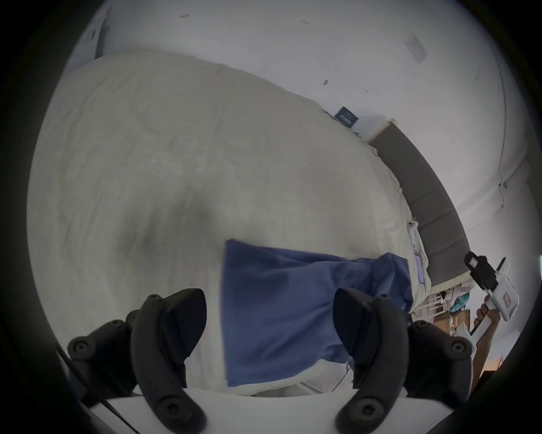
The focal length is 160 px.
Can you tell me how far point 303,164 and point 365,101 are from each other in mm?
1078

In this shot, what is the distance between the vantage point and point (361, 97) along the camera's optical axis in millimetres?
811

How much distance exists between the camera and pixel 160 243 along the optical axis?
5.63 inches

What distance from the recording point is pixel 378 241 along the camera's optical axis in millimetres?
394

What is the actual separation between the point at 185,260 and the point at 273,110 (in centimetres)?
47.8

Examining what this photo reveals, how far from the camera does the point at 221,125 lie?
0.272 m

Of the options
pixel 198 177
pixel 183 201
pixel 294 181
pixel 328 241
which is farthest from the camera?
pixel 294 181

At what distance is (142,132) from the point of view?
17.9 cm

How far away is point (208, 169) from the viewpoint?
8.46 inches

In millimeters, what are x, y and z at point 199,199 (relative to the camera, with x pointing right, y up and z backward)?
(-92, 23, -190)

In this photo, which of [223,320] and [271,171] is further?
[271,171]

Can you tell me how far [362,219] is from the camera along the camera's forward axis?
386 millimetres

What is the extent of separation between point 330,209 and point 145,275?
0.329 meters

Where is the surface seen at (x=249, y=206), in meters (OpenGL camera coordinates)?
(-0.031, 0.016, -0.223)

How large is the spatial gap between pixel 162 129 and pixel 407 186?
114.7 centimetres

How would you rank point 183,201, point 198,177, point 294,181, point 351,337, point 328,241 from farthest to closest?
point 294,181, point 328,241, point 198,177, point 183,201, point 351,337

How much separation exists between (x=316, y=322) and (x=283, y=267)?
96mm

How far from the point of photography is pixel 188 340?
6.4 centimetres

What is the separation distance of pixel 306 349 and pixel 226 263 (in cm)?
15.7

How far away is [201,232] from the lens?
173mm

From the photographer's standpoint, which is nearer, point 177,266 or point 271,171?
point 177,266

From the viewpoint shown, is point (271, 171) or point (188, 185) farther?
point (271, 171)

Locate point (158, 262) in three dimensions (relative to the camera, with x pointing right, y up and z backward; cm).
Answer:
(-11.6, -4.6, -13.3)
